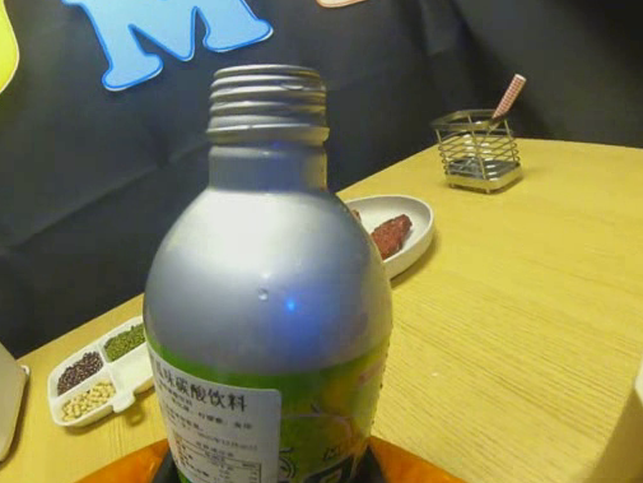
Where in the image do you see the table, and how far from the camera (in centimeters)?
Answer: (590, 238), 35.5 centimeters
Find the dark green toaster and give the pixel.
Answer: no dark green toaster in this image
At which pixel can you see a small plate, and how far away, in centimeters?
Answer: (396, 228), 45.2 centimeters
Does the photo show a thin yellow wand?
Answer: no
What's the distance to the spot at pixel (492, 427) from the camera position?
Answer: 21.2 centimeters
